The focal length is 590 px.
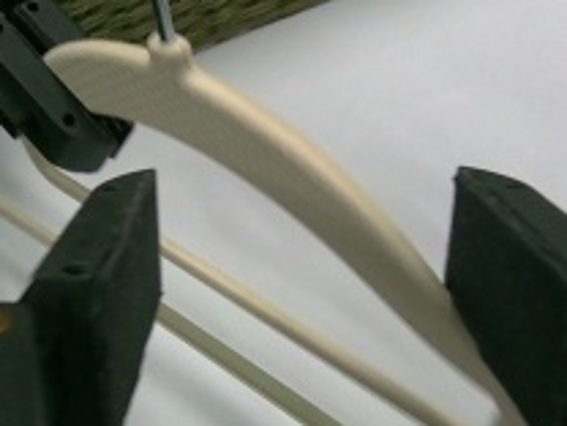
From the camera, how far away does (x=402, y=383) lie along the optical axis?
0.21m

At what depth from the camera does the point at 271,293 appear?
0.810 feet

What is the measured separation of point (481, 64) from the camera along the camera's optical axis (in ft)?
1.12

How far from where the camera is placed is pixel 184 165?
30.5 centimetres

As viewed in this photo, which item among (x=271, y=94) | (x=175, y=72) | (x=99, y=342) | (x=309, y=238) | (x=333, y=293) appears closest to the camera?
(x=99, y=342)

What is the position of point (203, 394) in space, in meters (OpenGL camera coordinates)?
(-0.030, -0.066, -0.219)

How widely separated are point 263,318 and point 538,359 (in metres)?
0.17

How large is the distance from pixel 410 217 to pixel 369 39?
15.0 cm

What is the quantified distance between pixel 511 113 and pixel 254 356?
185mm

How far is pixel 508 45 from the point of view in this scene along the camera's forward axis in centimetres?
35.0

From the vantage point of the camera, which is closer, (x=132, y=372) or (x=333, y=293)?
(x=132, y=372)

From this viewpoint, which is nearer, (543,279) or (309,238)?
(543,279)

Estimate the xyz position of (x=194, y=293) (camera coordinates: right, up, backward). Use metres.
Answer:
(-0.038, -0.034, -0.250)

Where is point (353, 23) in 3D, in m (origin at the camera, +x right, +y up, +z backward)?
(0.045, 0.125, -0.384)

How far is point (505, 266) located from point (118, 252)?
5.5 centimetres

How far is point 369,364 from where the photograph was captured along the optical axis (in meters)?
0.22

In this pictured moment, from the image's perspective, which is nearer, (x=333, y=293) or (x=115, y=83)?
(x=115, y=83)

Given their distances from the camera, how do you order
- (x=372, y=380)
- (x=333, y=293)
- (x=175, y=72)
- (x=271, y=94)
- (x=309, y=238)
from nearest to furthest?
(x=175, y=72), (x=372, y=380), (x=333, y=293), (x=309, y=238), (x=271, y=94)

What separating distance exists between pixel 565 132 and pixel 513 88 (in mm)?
41

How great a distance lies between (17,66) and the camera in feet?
0.45

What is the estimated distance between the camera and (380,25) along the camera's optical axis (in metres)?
0.38

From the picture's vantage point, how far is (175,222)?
0.917ft
